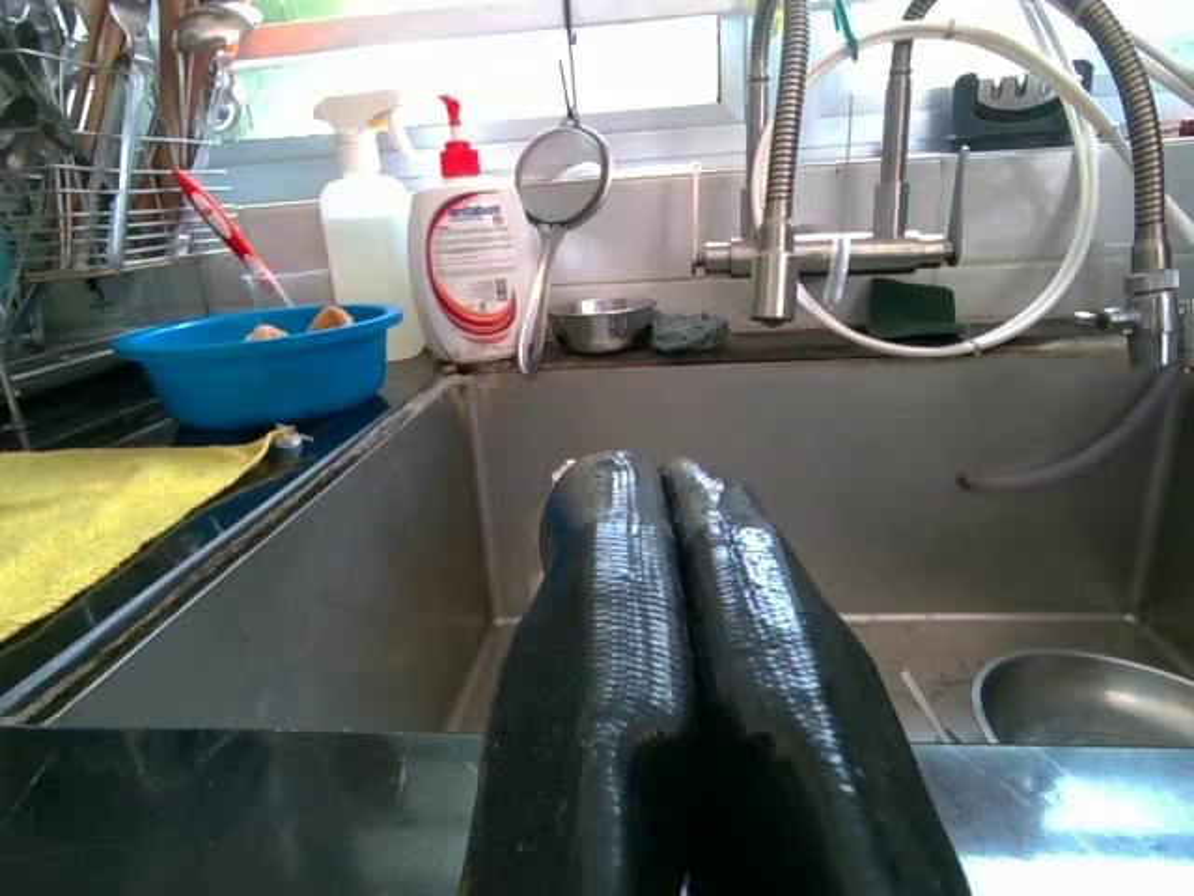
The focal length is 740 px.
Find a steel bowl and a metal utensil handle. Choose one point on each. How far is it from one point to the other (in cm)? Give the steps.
Steel bowl: at (590, 325), depth ≈ 56.3 cm
Metal utensil handle: at (532, 331), depth ≈ 56.9 cm
Gap in the image plane ≈ 4.5 cm
Depth gap = 56.9 − 56.3 = 0.6 cm
Total distance = √(gap in the image plane² + depth gap²) = √(4.5² + 0.6²) = 4.5 cm
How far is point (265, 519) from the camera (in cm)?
31.2
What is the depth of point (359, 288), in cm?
58.1
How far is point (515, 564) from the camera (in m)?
0.613
